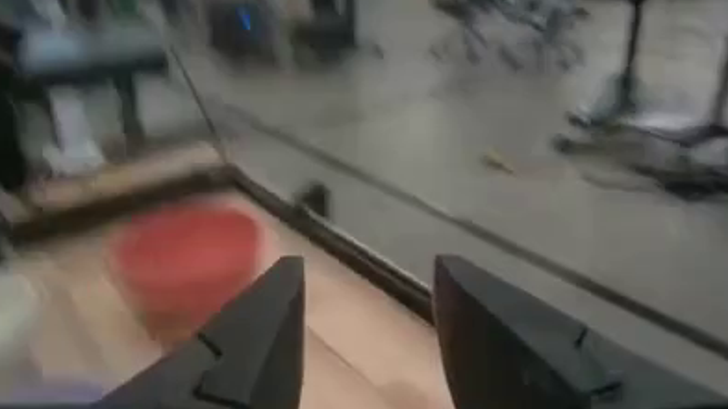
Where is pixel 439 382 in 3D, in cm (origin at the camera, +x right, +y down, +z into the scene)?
(6.2, 14.9, 52.3)

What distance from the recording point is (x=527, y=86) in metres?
4.484

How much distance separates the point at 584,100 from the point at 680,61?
0.642 metres

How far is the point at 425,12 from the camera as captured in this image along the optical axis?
16.135 ft

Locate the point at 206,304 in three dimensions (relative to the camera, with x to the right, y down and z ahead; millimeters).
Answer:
(-149, 94, 564)

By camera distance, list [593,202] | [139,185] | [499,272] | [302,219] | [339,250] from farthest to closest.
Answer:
[593,202] > [499,272] > [139,185] > [302,219] > [339,250]

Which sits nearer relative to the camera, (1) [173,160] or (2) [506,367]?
(2) [506,367]

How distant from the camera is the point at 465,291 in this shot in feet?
0.302

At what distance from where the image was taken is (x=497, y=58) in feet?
16.933

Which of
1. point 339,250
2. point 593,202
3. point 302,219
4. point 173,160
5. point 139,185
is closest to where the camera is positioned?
point 339,250

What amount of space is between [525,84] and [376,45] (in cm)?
122.4

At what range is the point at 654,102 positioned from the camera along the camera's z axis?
3.570 metres

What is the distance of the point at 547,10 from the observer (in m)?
4.792

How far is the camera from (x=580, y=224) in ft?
8.487

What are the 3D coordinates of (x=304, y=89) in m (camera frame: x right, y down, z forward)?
(-0.446, -0.858, 4.447)

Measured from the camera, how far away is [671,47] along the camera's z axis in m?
4.259

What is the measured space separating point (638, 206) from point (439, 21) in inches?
107.61

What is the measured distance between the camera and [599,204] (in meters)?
2.767

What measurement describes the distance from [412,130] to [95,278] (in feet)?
10.139

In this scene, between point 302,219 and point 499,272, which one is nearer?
point 302,219

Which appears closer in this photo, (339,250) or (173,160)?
(339,250)

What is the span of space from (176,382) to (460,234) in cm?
249.7

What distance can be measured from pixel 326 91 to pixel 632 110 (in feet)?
6.603
